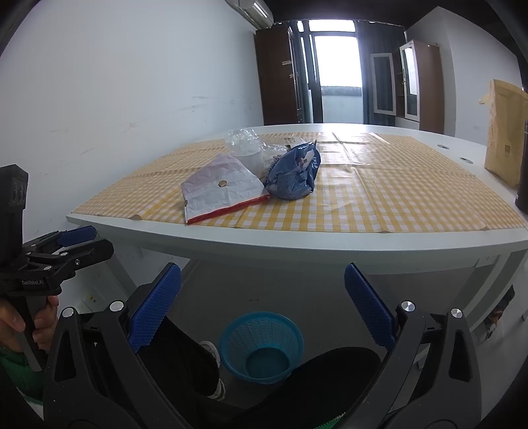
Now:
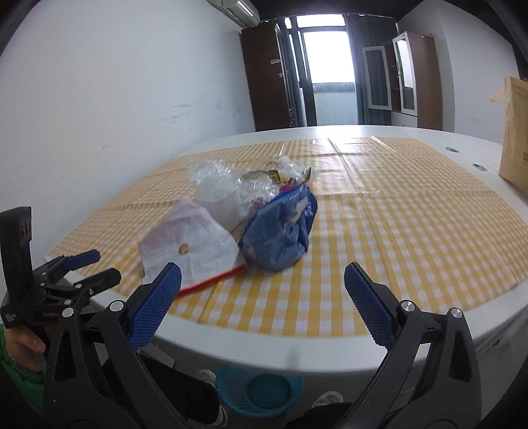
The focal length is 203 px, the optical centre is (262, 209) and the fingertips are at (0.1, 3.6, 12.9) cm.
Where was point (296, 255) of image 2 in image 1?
[305, 189]
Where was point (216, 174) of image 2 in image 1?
[248, 138]
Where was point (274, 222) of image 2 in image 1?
[292, 160]
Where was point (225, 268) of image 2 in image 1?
[254, 196]
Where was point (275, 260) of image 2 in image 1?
[291, 190]
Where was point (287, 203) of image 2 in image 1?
[301, 149]
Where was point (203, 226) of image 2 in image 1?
[237, 170]
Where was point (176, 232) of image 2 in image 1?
[216, 173]
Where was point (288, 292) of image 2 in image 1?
[301, 210]
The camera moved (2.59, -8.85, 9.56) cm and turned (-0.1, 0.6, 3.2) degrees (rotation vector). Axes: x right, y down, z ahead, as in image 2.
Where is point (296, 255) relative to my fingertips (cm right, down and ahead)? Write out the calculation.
Match in image 1: (305, 189)
Lens distortion: small
Corrected for the turn = (305, 189) rotated by (0.1, -0.6, -3.2) degrees = (302, 186)
Parallax in y = 186 - 255 = -69 px
Pixels from centre = 186 - 209 = -23 px
Depth = (focal length × move down - pixels from centre × move ahead) / parallax = (203 × (-8.85) - (-23) × 9.56) / (-69) = (-1796.55 - (-219.88)) / (-69) = -1576.67 / (-69) = 22.9 cm
Right of the camera = (x - centre x) × depth / focal length = (296 - 262) × 22.9 / 203 = 3.8 cm
Down from the camera = (y - centre y) × depth / focal length = (255 - 209) × 22.9 / 203 = 5.2 cm
Offset = (right, down, depth) - fingertips = (3.8, 5.2, 22.9) - (0.1, 3.6, 12.9) = (3.7, 1.6, 10.0) cm
Is that point where the fingertips would close? no
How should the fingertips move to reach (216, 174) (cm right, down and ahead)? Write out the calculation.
Match in image 1: (248, 138)
Lens distortion: too large to triangulate
Estimated depth ≈ 28.5 cm
Right of the camera ≈ -6.6 cm
Down from the camera ≈ -5.0 cm
Offset = (right, down, depth) - fingertips = (-6.6, -5.0, 28.5) - (0.1, 3.6, 12.9) = (-6.7, -8.6, 15.6) cm
Is that point where the fingertips would close? no
